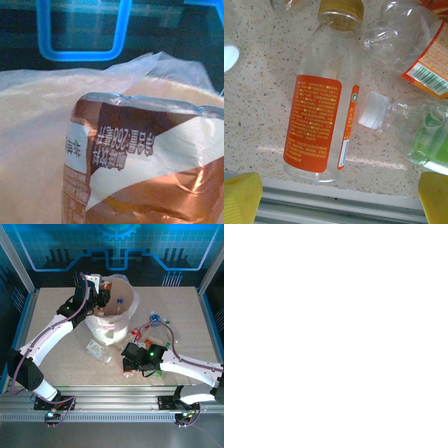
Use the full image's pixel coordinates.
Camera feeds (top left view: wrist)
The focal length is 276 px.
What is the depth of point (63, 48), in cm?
42.3
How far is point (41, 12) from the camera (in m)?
0.372
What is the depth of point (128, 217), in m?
0.072
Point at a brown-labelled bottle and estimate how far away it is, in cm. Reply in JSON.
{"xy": [147, 213], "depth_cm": 7.2}
